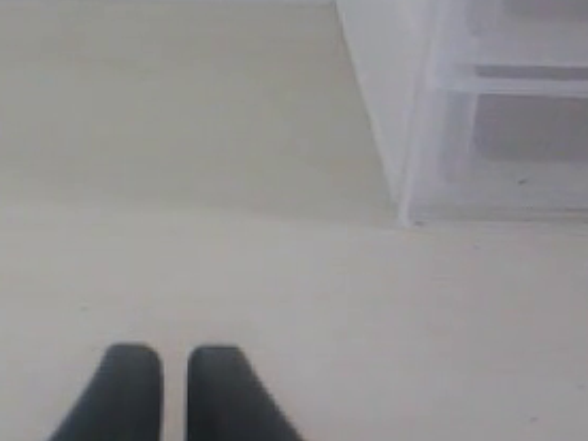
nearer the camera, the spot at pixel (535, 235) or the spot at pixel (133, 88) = the spot at pixel (535, 235)
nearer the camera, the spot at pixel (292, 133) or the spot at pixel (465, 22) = the spot at pixel (465, 22)
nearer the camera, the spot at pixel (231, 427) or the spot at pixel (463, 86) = the spot at pixel (231, 427)
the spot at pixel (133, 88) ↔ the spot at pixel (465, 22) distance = 0.216 meters
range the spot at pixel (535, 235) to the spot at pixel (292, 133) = 0.135 meters
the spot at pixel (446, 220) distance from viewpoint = 0.486 meters
